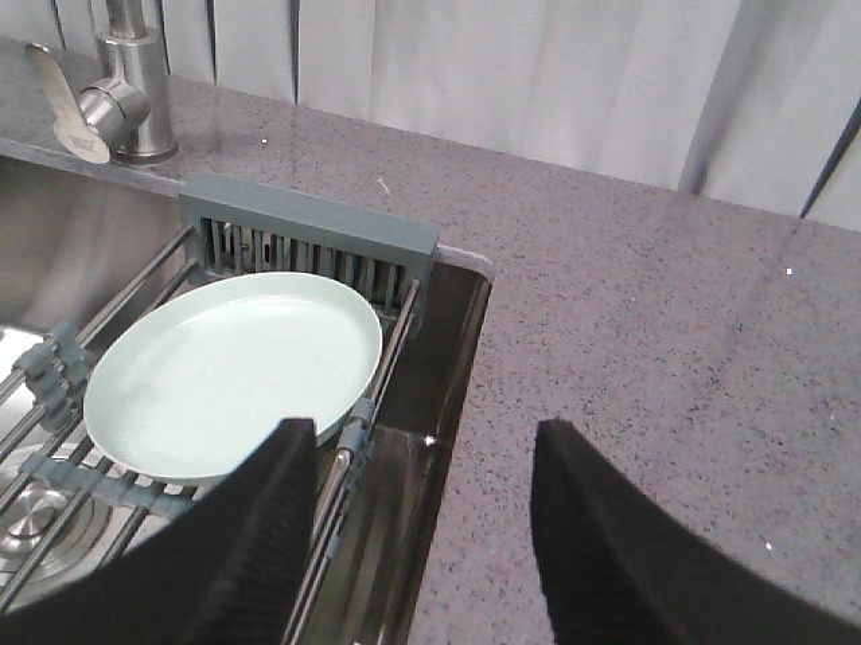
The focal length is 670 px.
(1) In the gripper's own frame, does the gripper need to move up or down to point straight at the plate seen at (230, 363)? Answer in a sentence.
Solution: To aim directly at the plate seen at (230, 363), the end effector must shift, in its own frame, down.
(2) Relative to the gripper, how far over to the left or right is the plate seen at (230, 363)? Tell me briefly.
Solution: Looks like 127 millimeters to the left.
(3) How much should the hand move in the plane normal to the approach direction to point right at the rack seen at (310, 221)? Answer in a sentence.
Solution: The alignment correction needed for the rack seen at (310, 221) in the gripper's own frame is 80 millimeters to the left and 49 millimeters down.
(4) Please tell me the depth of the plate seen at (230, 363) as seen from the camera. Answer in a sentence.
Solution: The plate seen at (230, 363) sits about 447 millimeters away.
